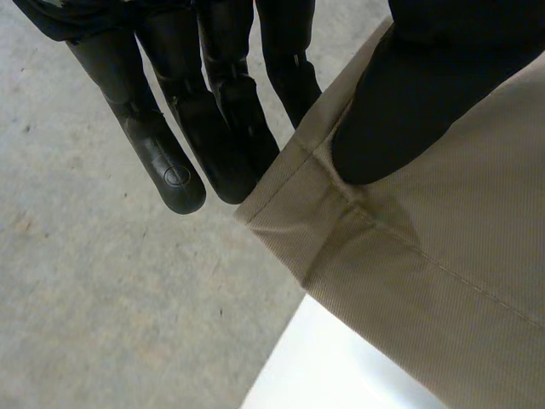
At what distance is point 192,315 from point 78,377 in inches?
6.84

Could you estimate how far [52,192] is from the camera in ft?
1.591

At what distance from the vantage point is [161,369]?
19.14 inches

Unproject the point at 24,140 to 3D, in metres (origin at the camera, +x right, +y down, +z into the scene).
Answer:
(-0.365, -0.099, 0.486)

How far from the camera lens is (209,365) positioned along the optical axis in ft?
1.638

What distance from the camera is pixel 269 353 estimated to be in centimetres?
51.7

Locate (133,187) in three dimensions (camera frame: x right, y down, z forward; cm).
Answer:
(-21.3, -3.0, 50.7)

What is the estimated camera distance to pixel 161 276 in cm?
50.0

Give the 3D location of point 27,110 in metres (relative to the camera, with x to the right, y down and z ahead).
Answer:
(-0.364, -0.144, 0.491)

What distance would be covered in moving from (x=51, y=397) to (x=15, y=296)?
148mm

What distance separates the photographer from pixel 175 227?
51.2 centimetres

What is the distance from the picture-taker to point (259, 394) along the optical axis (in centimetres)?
46.0

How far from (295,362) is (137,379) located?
0.790 ft

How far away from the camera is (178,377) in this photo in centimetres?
48.9

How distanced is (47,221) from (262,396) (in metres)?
0.391

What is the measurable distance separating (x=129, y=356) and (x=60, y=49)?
0.476 meters

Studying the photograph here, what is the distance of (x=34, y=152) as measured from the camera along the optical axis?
48.6cm

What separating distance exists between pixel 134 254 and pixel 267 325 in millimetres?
230
